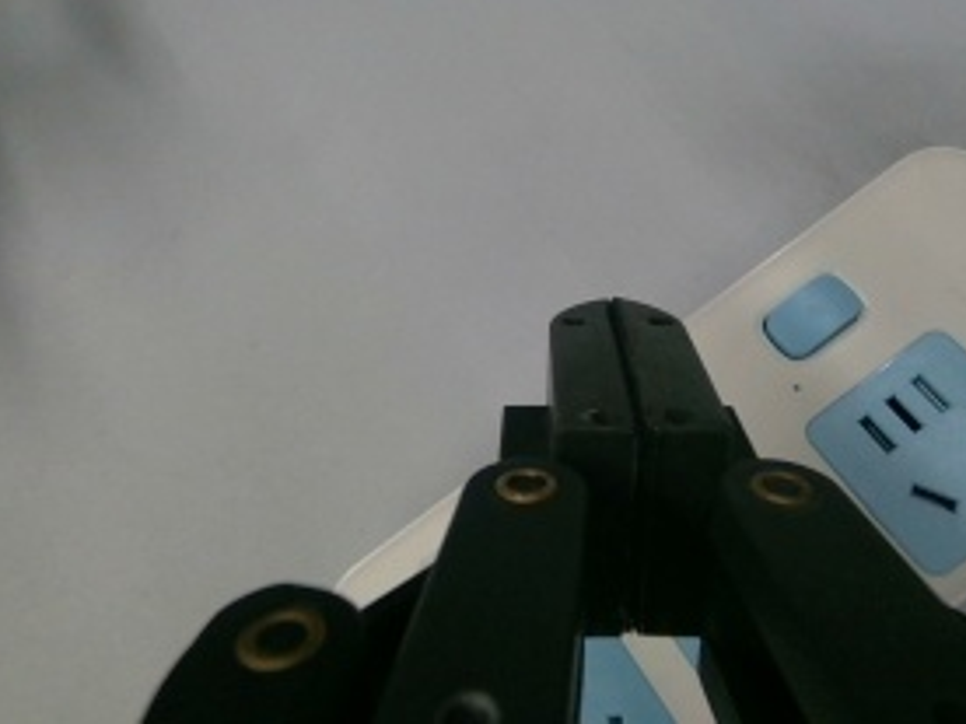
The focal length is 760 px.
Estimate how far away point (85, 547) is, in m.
0.20
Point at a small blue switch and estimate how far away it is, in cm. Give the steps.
Location: (817, 313)
Opposite edges: (774, 344), (850, 288)
Apparent size = √((850 - 774)² + (344 - 288)²) = 94 px
Real size ≈ 1.9 cm
Distance = focal length × real size / apparent size = 760 × 1.9 / 94 = 15.4 cm
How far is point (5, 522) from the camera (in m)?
0.21
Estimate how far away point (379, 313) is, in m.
0.21
